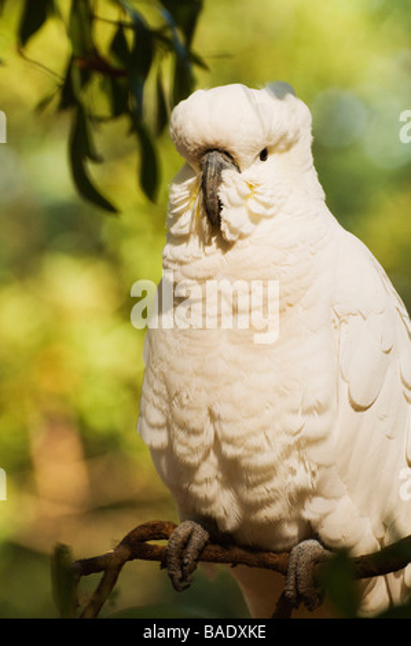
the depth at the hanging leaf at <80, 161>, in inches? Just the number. 25.0
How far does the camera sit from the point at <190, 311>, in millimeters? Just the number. 628
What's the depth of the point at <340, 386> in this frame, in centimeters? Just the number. 62.8
